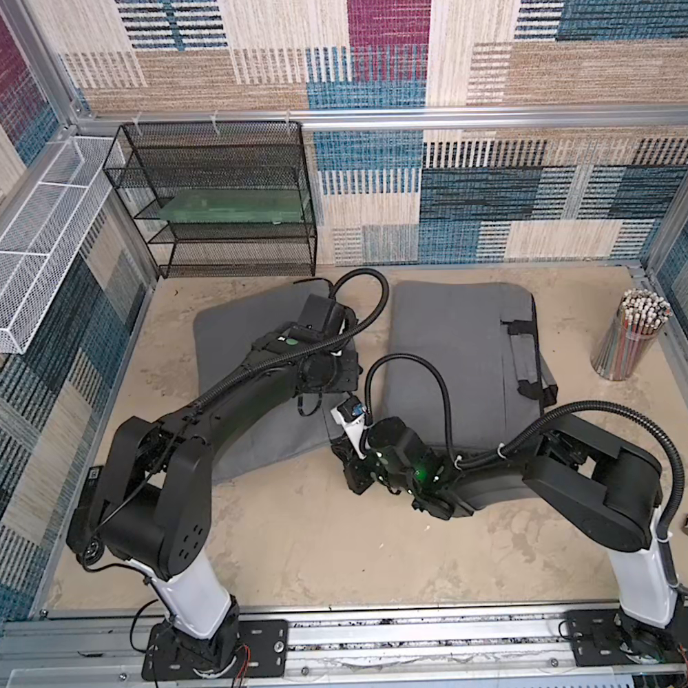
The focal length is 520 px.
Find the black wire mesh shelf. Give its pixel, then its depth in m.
(211, 198), 0.996 m
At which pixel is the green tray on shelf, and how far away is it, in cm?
(236, 207), 95.1 cm
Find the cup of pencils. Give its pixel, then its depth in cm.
(640, 315), 90.0 cm
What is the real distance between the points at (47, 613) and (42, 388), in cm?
34.7
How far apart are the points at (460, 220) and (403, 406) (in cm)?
46.0
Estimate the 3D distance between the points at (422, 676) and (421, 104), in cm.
93.0
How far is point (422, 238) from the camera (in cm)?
121.6
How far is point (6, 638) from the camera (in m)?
0.774
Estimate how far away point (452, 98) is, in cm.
95.4
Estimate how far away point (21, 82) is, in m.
0.835
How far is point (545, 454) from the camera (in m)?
0.563
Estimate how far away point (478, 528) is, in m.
0.862
